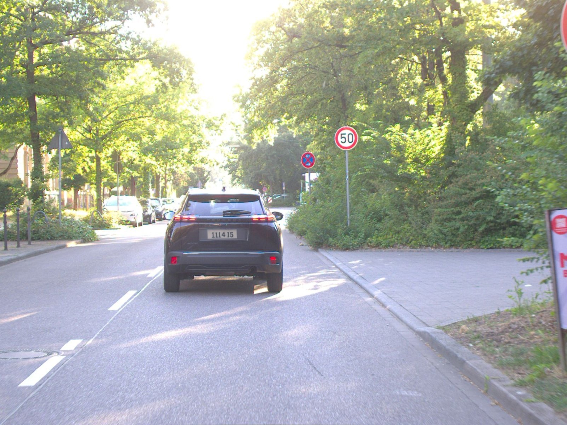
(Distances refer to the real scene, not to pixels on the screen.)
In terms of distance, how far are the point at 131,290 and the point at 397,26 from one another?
1812cm

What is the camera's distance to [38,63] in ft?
131

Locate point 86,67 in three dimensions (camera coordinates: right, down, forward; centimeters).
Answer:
(-627, -457, 3849)

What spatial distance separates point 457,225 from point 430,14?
8164 mm

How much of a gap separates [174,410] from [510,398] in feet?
7.79

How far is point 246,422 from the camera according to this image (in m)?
8.19

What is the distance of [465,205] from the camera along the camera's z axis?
28.1 meters

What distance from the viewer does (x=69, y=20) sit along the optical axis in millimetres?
39632

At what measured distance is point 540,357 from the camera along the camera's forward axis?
9.93m

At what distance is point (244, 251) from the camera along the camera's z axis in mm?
17066

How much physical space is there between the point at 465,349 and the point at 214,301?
6120 millimetres

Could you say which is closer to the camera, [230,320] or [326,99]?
[230,320]

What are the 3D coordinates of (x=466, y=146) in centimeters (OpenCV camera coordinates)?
(465, -166, 3091)

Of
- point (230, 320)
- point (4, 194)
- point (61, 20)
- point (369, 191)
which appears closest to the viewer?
point (230, 320)

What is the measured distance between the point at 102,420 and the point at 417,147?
23650mm

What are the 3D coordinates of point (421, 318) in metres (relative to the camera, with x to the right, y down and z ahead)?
(1.62, 1.23, 14.23)

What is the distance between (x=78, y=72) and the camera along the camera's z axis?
138 feet

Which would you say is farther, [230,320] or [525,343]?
[230,320]

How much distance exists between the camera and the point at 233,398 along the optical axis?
9118 millimetres

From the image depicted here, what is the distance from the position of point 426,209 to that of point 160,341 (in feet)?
60.1

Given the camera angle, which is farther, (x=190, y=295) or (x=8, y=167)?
(x=8, y=167)

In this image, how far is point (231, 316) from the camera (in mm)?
14908

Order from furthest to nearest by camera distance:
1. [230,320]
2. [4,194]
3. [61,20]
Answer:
[4,194], [61,20], [230,320]
